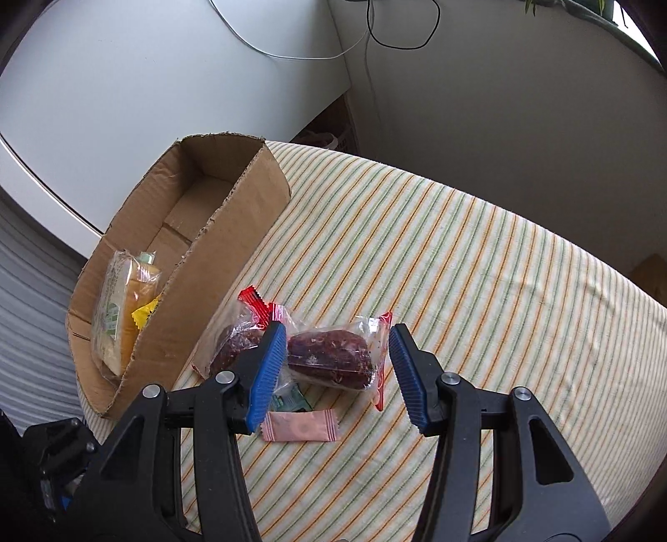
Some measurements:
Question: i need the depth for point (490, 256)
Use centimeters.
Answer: 15.5 cm or so.

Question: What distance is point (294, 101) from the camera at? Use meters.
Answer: Looks like 0.443 m.

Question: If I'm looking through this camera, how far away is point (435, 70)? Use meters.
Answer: Roughly 0.377 m from the viewpoint.

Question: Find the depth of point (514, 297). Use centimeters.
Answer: Somewhere near 13.8 cm.

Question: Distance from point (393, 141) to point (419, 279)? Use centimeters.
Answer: 58.3 cm or so.

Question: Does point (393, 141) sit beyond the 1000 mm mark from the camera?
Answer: No.

